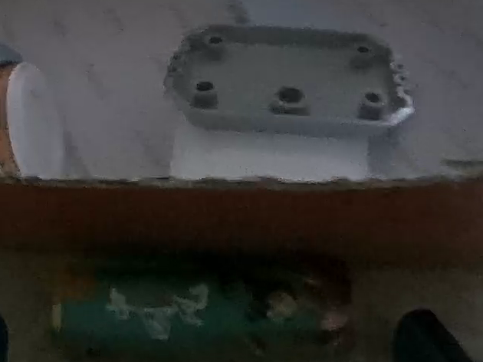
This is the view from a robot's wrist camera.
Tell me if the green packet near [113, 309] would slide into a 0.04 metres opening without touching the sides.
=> Yes
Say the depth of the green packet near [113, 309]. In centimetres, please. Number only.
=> 11.5
